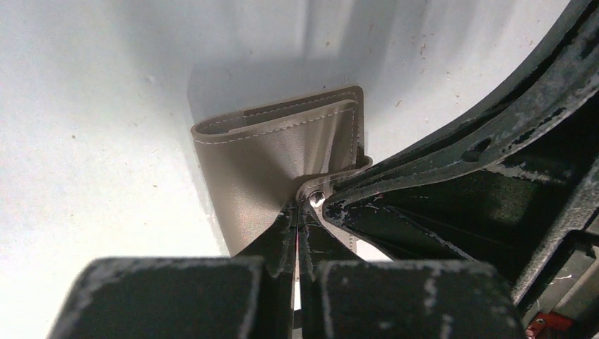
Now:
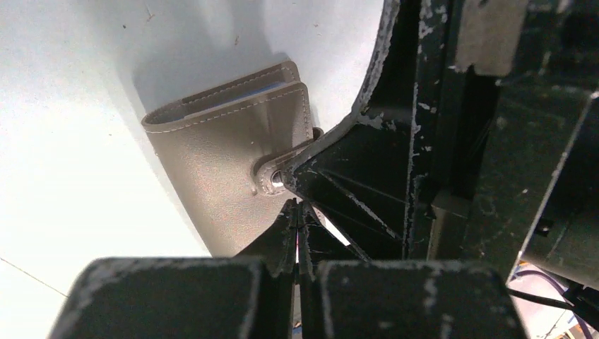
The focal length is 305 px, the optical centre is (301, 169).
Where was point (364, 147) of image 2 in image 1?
moved
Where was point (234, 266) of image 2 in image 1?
on the gripper
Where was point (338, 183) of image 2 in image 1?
moved
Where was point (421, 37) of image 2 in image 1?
moved
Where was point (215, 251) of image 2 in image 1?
hidden
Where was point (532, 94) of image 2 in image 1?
out of view
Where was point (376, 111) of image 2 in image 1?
moved
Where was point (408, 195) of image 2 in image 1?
moved
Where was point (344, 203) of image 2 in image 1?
moved
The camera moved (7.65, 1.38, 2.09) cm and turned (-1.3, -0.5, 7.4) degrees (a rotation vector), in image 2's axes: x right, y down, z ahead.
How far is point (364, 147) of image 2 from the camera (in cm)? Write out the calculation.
Same point in image 1: it moved, so can't triangulate
Estimated depth ≈ 10.2 cm
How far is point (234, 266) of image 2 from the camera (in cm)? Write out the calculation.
Same point in image 1: it moves with the camera, so can't triangulate
Estimated depth ≈ 3.4 cm
